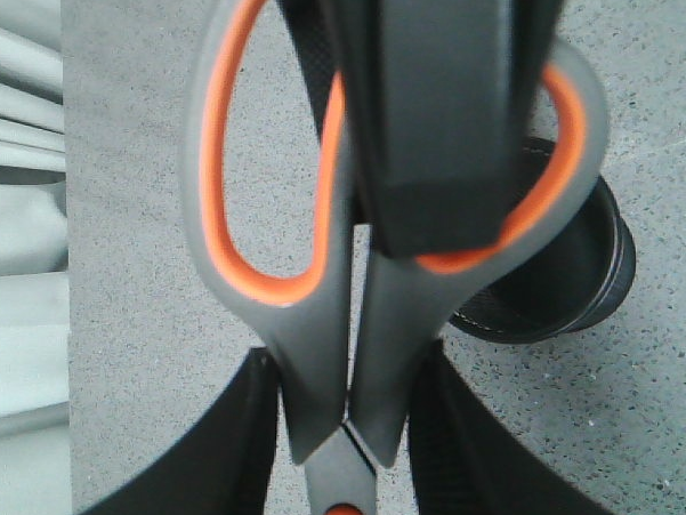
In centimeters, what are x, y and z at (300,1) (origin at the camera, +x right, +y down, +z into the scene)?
(-0.7, -4.1, 9.0)

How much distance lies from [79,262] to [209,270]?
51.5 centimetres

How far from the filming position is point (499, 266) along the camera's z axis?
10.1 cm

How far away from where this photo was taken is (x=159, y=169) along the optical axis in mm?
514

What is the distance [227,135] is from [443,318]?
40.4cm

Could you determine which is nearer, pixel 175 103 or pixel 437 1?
pixel 437 1

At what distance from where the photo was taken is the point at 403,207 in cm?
7.9

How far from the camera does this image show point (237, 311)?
0.334ft

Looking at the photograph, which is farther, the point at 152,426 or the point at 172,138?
the point at 172,138

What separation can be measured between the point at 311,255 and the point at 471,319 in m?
0.17

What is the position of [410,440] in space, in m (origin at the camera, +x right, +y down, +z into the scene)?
(0.013, 0.035, 0.112)

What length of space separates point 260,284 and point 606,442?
266 mm

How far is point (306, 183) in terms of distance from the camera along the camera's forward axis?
42.3 cm

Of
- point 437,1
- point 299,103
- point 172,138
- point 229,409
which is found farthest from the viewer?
point 172,138

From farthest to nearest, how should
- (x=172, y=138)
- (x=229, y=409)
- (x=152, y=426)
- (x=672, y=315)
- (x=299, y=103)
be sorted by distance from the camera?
(x=172, y=138), (x=152, y=426), (x=299, y=103), (x=672, y=315), (x=229, y=409)

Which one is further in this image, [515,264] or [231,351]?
[231,351]

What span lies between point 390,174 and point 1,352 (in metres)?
0.53

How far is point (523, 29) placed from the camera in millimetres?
69

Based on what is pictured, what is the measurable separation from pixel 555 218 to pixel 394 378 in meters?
0.04

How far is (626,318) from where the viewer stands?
30.0 cm

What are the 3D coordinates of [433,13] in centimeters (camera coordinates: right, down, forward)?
(1.0, -2.8, 6.4)

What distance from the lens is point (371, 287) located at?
0.333 ft

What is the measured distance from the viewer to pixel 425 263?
3.85 inches
